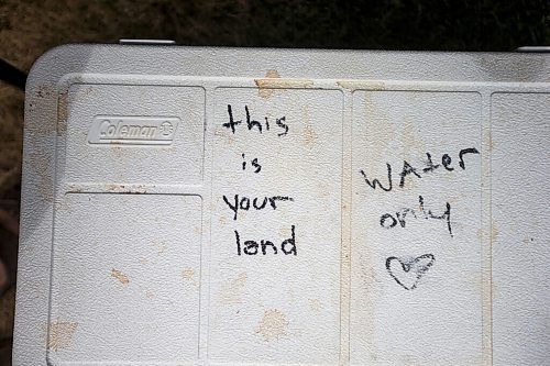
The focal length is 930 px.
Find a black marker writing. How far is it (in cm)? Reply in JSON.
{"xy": [417, 170], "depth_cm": 95.2}
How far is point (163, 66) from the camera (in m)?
0.962
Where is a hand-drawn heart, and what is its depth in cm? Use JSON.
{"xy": [409, 269], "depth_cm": 94.2}
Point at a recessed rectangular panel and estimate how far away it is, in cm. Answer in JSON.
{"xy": [276, 226], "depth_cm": 94.7}
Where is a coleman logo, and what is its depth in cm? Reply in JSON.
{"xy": [133, 130], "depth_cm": 95.7}
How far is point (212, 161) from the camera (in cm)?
95.2
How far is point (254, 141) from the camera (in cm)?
95.7
